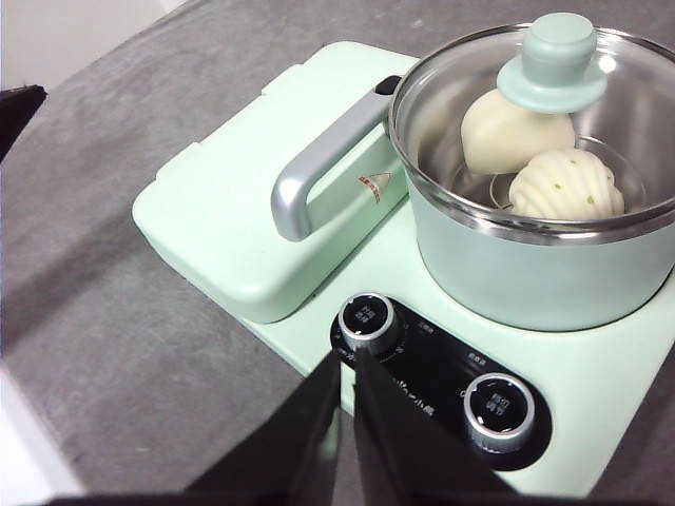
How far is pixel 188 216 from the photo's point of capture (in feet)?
1.114

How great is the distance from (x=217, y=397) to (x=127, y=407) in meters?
0.072

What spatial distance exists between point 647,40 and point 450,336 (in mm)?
192

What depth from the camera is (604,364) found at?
25.0 centimetres

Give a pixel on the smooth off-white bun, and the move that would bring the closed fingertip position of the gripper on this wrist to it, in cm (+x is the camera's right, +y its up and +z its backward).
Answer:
(510, 131), offset (9.4, 9.9, -15.2)

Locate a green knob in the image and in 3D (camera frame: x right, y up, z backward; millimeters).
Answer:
(554,57), at (93, 87, -213)

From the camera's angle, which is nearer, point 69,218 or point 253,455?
point 253,455

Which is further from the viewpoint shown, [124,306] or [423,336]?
[124,306]

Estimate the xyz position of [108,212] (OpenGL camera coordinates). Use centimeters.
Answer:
(-25.1, 4.1, -50.5)

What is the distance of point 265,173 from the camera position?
347 mm

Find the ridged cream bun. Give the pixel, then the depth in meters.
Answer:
(565, 186), 0.247 meters

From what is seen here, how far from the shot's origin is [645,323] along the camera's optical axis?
25.8cm

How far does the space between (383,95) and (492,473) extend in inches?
10.92

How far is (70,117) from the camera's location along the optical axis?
25.58 inches

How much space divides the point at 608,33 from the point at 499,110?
0.228 feet

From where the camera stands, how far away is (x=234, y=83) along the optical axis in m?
0.611

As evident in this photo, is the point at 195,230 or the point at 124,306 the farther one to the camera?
the point at 124,306

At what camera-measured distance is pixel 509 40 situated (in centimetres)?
28.0

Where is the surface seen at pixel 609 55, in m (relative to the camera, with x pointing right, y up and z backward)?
(0.148, 0.110, -0.268)

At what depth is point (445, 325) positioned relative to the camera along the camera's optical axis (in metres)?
0.284

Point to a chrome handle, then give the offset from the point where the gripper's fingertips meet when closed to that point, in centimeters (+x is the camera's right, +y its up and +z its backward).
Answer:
(322, 163), offset (-1.5, 8.3, -16.5)

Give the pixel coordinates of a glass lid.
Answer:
[496, 116]
